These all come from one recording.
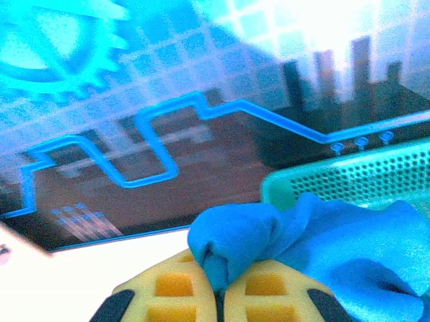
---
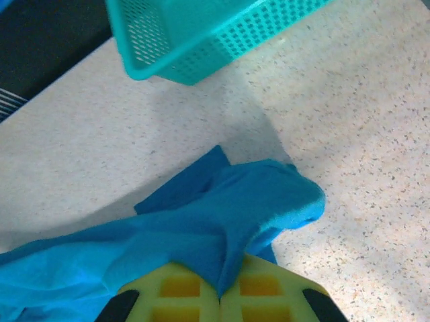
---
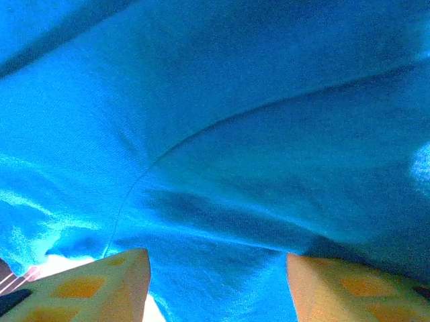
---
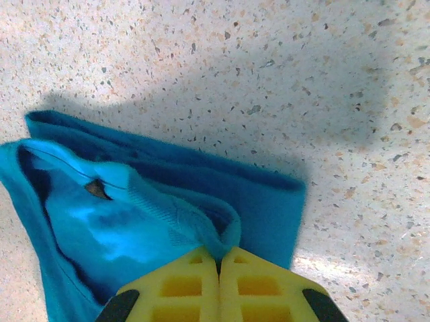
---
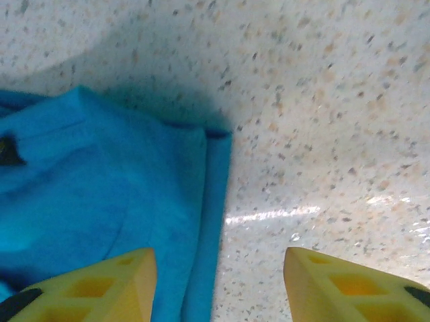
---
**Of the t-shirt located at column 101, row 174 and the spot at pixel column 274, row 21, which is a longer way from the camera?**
Probably the t-shirt located at column 101, row 174.

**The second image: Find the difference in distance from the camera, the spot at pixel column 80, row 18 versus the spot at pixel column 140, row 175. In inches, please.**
It's 3.1 inches deeper.

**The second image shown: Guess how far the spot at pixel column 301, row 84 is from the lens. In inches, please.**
Approximately 13.3 inches.

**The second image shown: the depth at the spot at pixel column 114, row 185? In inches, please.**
About 17.3 inches.

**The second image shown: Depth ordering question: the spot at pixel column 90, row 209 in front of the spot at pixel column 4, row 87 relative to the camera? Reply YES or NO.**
YES.

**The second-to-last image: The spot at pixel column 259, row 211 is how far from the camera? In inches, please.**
Roughly 5.4 inches.

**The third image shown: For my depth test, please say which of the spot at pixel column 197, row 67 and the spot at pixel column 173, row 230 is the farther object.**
The spot at pixel column 173, row 230 is further away.

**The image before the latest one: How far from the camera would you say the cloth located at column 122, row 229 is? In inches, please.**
Looks like 6.7 inches.

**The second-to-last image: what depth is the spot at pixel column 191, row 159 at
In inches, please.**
Close to 6.1 inches.

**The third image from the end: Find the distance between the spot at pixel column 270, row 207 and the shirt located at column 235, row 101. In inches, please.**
1.3 inches or so.

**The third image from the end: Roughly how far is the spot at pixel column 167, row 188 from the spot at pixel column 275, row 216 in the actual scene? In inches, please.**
Roughly 1.6 inches in a straight line.

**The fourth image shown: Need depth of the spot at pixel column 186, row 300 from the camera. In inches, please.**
Maybe 2.3 inches.

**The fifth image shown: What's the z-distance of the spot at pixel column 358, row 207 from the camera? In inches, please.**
Its depth is about 4.6 inches.

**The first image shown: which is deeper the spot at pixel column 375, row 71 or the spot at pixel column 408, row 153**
I think the spot at pixel column 408, row 153.

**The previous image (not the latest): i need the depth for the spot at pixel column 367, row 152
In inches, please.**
About 4.4 inches.

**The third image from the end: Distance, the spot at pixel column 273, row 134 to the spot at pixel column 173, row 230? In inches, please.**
That's roughly 2.6 inches.

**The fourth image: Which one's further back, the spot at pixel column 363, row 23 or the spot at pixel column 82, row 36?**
The spot at pixel column 82, row 36 is further away.

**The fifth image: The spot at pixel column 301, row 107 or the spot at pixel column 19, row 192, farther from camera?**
The spot at pixel column 19, row 192, it's more distant.

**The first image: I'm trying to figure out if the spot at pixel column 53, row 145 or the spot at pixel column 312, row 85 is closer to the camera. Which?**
The spot at pixel column 312, row 85, by the look of it.

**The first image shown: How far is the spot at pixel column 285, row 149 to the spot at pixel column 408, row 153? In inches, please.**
Roughly 7.4 inches in a straight line.

